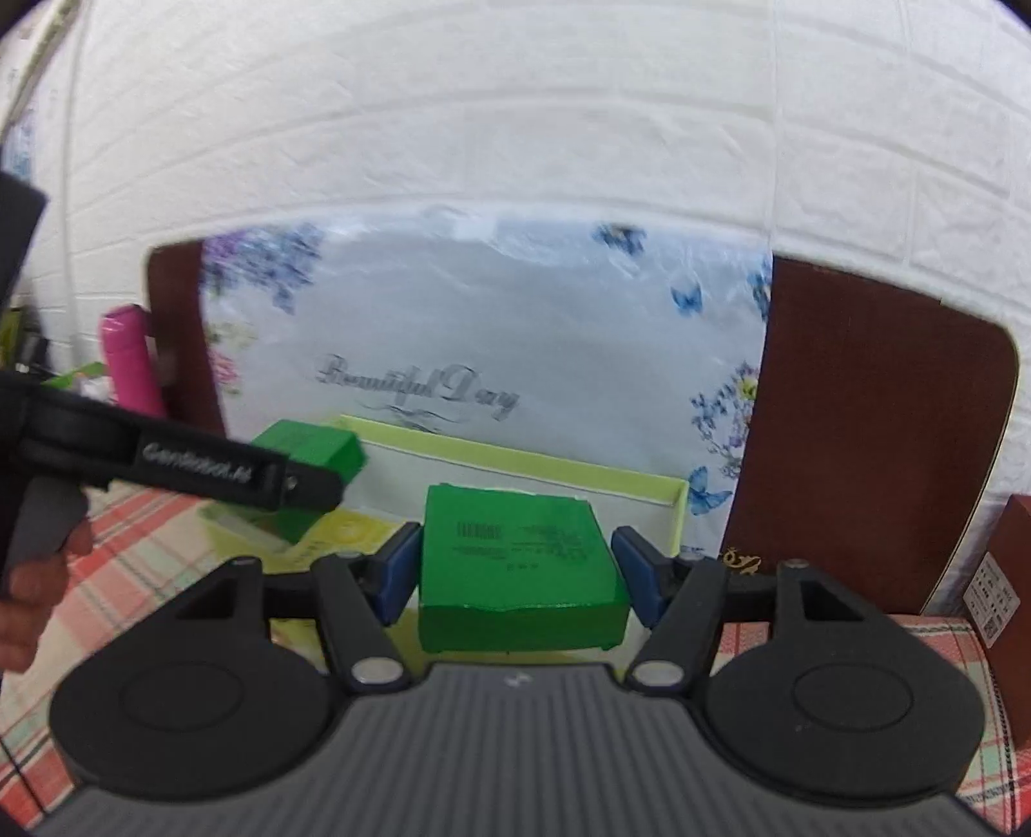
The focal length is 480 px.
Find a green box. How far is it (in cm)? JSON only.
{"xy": [517, 570], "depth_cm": 11.8}
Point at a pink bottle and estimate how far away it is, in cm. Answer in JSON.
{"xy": [123, 326], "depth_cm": 39.6}
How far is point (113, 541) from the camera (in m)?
0.326
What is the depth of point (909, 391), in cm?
23.0
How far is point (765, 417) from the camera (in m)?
0.272
